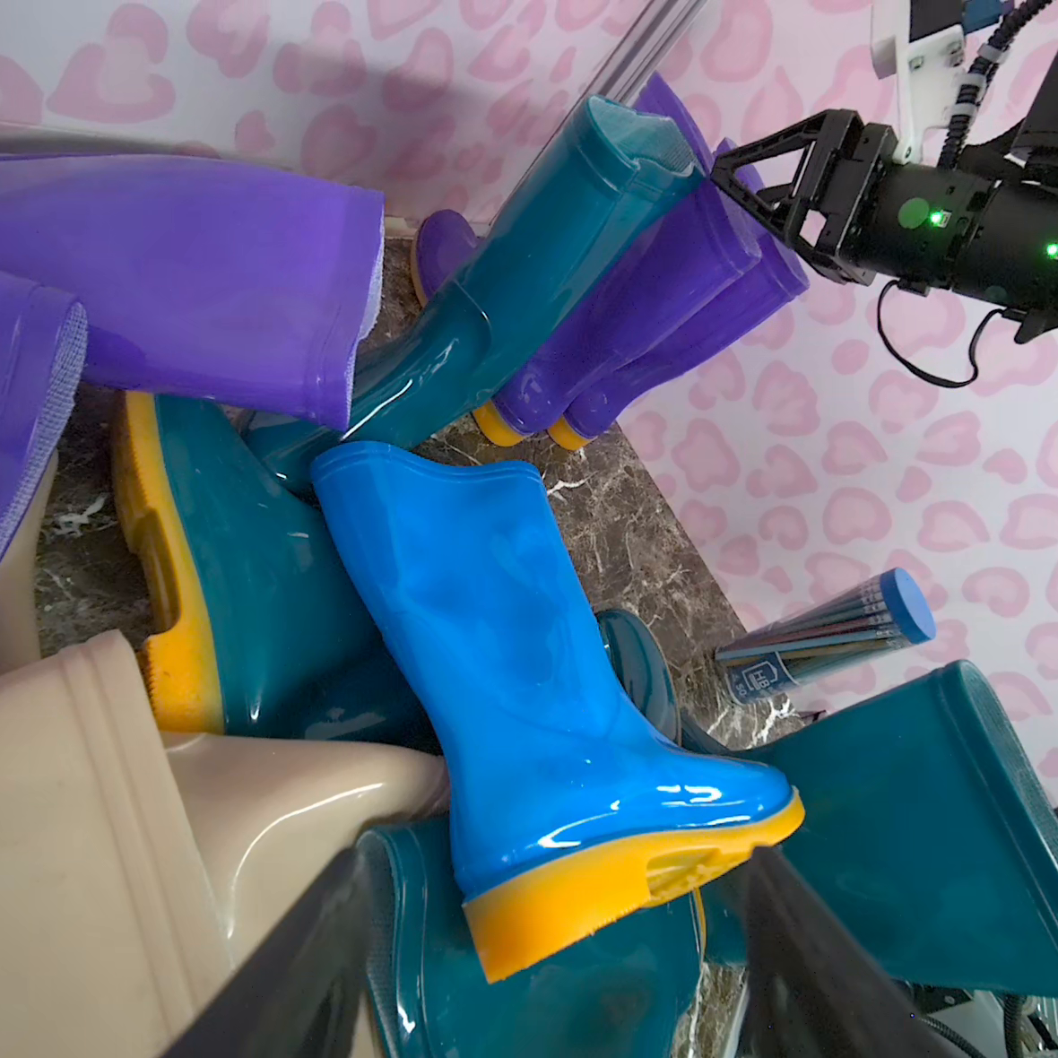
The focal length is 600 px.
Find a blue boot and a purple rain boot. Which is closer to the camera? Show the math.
Blue boot: pixel (601, 819), depth ≈ 26.5 cm
Purple rain boot: pixel (774, 281), depth ≈ 47.8 cm
Comparison: 26.5 < 47.8
Answer: blue boot
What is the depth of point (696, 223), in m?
0.427
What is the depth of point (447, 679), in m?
0.290
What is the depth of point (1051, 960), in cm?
30.1
